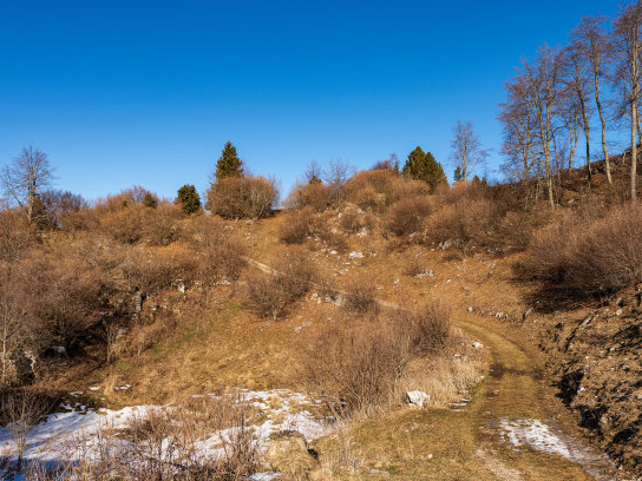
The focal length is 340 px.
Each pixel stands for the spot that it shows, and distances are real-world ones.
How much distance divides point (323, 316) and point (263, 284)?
16.2 feet

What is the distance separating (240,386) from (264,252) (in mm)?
19834

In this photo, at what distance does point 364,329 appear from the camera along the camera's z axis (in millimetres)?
11288

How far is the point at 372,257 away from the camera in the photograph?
3123cm

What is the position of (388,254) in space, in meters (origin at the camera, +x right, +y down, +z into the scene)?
(6.26, 1.26, 31.38)

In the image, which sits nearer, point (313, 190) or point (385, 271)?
point (385, 271)

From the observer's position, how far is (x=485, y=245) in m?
26.3

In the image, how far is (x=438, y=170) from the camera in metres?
52.8

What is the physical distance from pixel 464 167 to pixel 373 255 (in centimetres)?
2266

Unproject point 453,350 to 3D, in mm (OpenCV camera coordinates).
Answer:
(5232, 4361, 13445)

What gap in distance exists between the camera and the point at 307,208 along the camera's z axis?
128ft

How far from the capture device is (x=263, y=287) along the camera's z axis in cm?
2389

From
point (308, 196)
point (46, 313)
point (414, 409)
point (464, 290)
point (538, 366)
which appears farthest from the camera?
point (308, 196)

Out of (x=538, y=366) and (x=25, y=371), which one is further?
(x=25, y=371)

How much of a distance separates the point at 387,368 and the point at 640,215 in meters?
11.5

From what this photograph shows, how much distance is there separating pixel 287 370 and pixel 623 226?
15.3 m

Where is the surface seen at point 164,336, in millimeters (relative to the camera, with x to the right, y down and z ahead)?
(-10078, 6183, 21260)

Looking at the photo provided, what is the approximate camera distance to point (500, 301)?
758 inches

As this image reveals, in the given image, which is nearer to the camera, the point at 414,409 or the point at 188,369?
the point at 414,409

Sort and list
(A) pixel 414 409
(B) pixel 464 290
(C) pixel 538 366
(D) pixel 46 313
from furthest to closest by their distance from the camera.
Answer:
(B) pixel 464 290 > (D) pixel 46 313 > (C) pixel 538 366 > (A) pixel 414 409

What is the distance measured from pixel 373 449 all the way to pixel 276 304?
55.5 feet

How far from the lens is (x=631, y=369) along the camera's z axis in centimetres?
835

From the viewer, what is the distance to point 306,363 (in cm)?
1324
